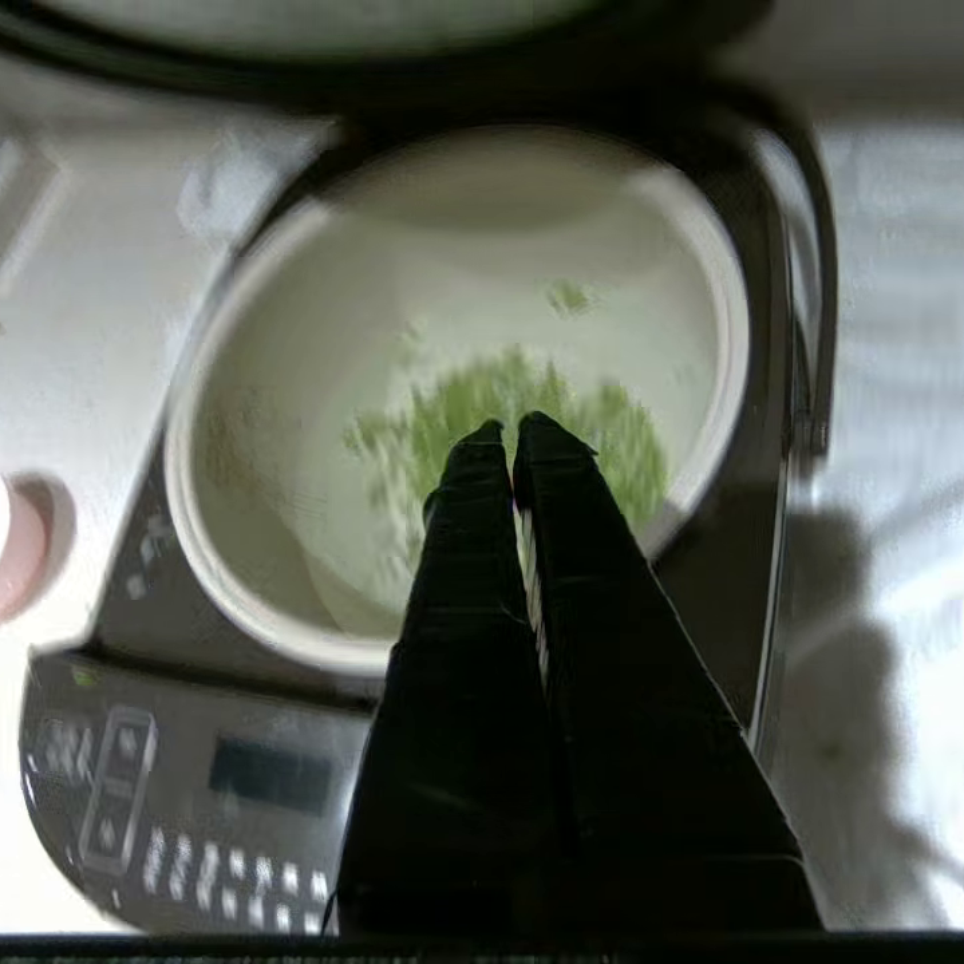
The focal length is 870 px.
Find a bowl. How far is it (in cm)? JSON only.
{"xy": [510, 259], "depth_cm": 40.5}
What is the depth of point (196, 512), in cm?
34.6
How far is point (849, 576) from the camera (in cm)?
38.8
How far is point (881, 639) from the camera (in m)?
0.38
